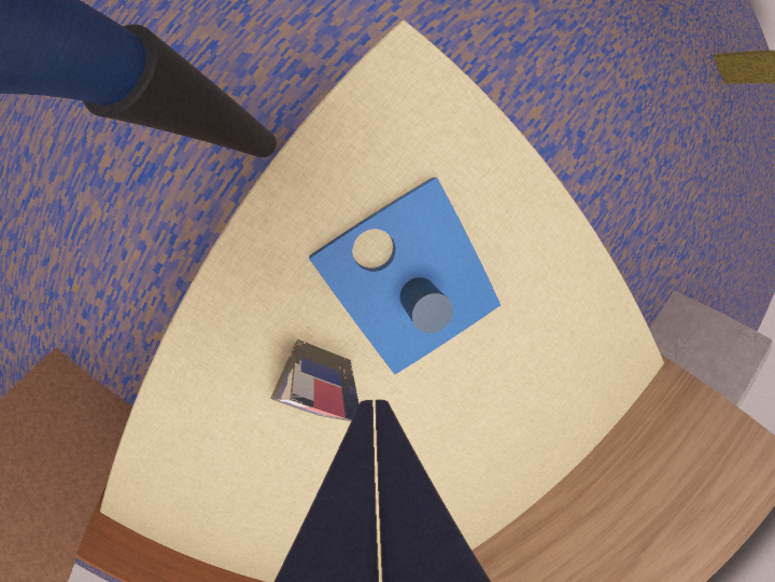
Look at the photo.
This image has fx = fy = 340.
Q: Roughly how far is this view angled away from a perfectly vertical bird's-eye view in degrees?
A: 22
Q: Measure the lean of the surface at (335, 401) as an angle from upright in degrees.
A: 0
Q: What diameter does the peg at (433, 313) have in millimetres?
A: 35
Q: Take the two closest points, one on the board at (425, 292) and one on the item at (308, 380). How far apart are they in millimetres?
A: 29
